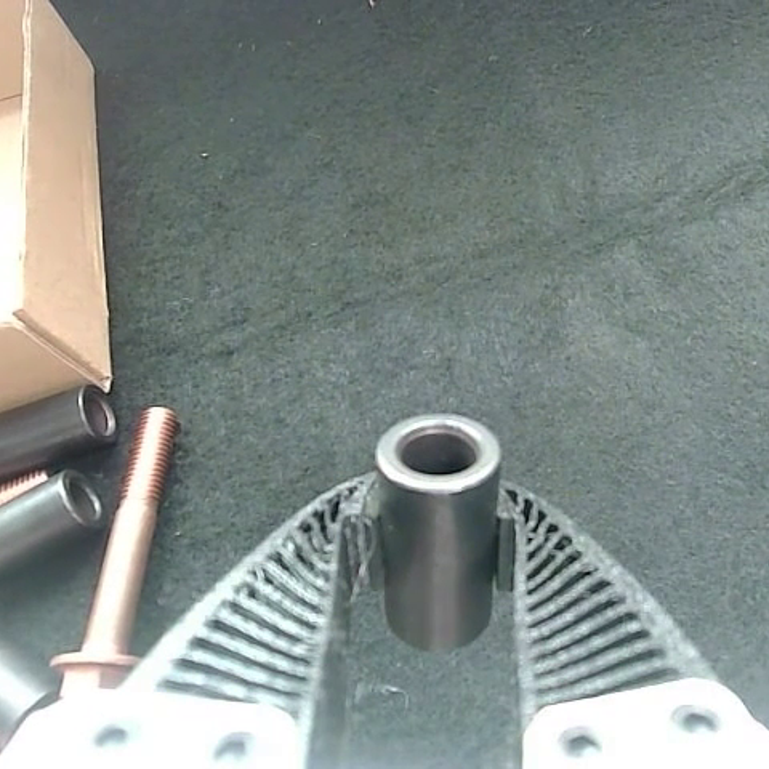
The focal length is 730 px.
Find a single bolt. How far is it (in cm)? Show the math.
Location: (127, 529)
Edges: (83, 689), (179, 422)
Size in pixels = √((179 − 83)² + (689 − 422)²) = 284 px
Physical size ≈ 7.1 cm
Distance = focal length × physical size ÷ size in pixels = 730 × 7.1 ÷ 284 = 18.2 cm
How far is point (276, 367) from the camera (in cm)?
21.5
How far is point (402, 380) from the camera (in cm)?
20.7
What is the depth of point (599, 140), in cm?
23.6
